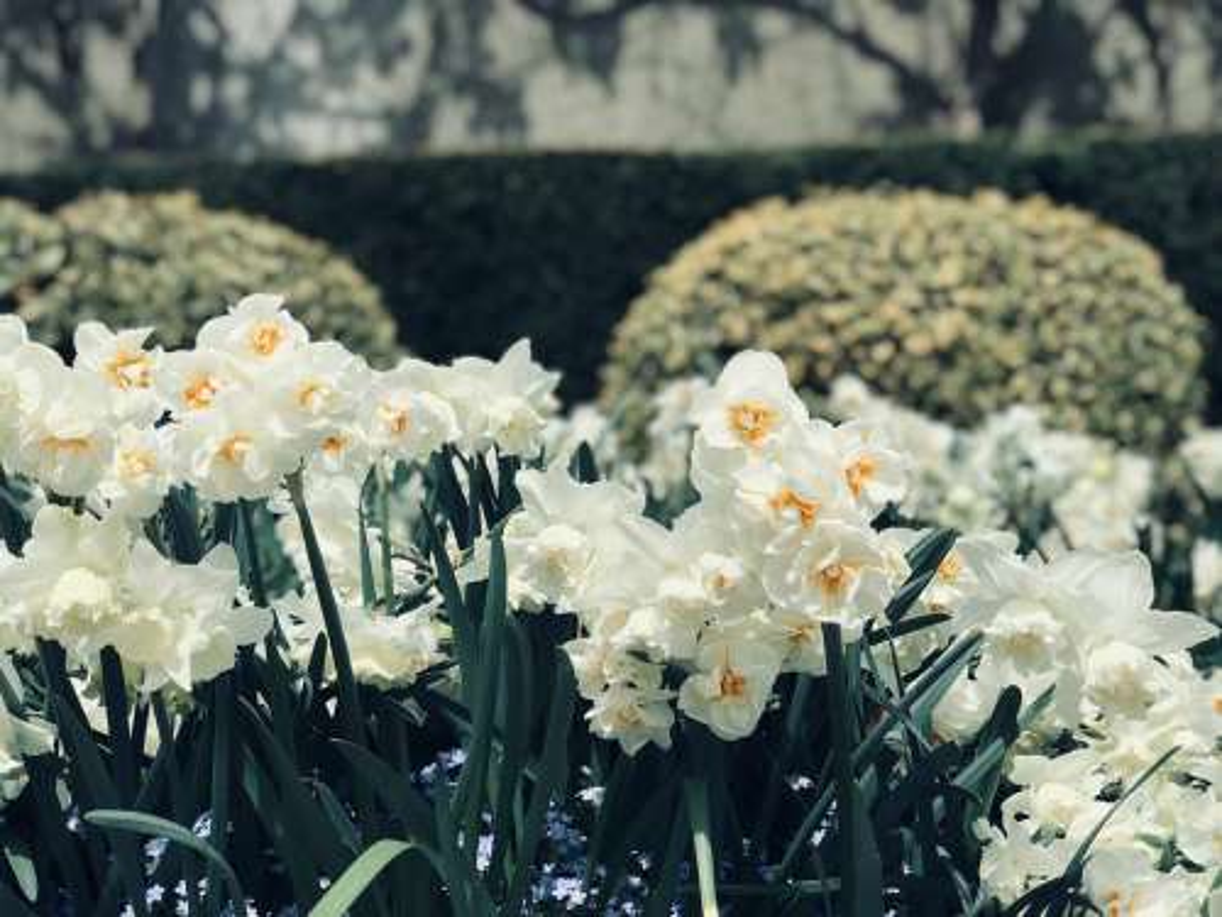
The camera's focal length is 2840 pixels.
Of the two, the green grass blade near column 169, row 835 and the background shrub ball near column 927, row 309, which is closest to the camera?
green grass blade
Find the distance between the flower cluster near column 717, row 563 and the camera. Answer in cm. Round it. Digits only.
100
how far away is the green stem near column 331, row 619 from the camera in this shot
Answer in cm. Round it. Digits only.
109
What depth would a depth sensor at the camera report for pixel column 709, row 627? Answer in cm. Round it. Digits only.
104
Has pixel column 125, row 504 got more than 50 centimetres of space between it and the camera? Write 1 for yes and 0 for no.
1
Where along the depth axis is pixel column 739, row 654, counting from the camera? Answer in cm. Round it. Digits only.
103
How far off is the flower cluster near column 717, row 563 from the green grass blade near column 169, row 835? Answer in cm. Round it. Digits only.
21
How much is the distance from pixel column 709, row 627 to the green stem near column 331, row 619? Answer in cm. Round it. Digits only.
15
